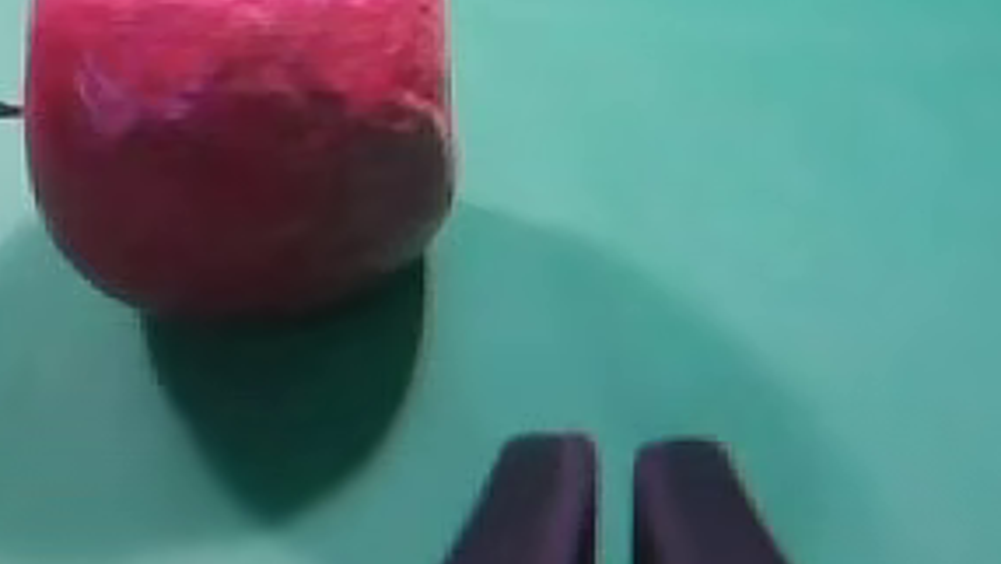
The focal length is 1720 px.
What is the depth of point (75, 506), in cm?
28.1
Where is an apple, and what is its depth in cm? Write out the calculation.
Location: (232, 89)
Opposite edges: (26, 89), (449, 89)
Apparent size = 449 − 26 = 423 px
Physical size ≈ 6.7 cm
Distance from the camera = focal length × physical size / apparent size = 1720 × 6.7 / 423 = 27.2 cm
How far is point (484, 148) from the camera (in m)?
0.357
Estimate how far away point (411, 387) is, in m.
0.305
